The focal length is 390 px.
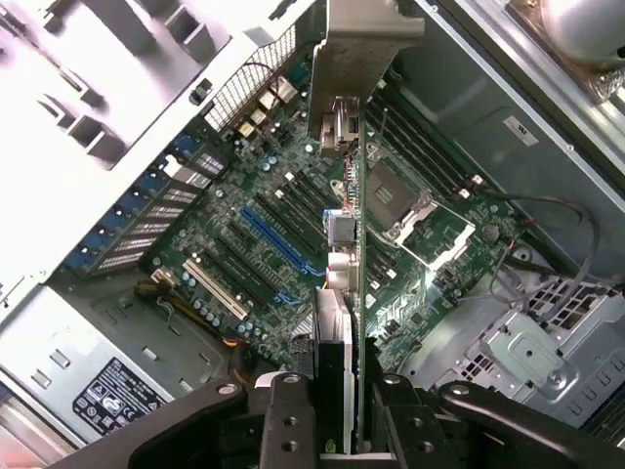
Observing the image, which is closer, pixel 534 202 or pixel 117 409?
pixel 117 409

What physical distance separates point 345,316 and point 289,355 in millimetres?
317

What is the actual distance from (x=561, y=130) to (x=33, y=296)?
39.4cm

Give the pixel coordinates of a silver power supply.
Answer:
(107,381)

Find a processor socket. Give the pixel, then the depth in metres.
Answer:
(406, 201), 0.417 metres

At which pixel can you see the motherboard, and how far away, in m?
(244, 195), 0.414 m

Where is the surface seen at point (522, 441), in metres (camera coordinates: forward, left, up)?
(0.084, -0.047, -0.045)

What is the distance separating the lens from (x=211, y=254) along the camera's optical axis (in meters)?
0.411

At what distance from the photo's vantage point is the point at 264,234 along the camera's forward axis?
408 mm

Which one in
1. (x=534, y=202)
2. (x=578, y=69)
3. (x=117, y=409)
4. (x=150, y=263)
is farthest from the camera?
(x=578, y=69)

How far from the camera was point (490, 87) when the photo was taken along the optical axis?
28.9 centimetres

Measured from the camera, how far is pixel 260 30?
0.894 ft

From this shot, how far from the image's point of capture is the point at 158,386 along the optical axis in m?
0.276

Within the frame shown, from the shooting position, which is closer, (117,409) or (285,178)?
(117,409)

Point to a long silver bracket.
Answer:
(361, 50)

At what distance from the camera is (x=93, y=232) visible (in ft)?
0.949

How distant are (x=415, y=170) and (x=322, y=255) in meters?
0.137

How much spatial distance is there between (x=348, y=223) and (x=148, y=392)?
0.735ft

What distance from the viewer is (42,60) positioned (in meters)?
0.414

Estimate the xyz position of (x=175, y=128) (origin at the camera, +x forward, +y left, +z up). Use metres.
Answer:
(0.263, 0.093, 0.076)

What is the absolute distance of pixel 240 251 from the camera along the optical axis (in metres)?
0.416
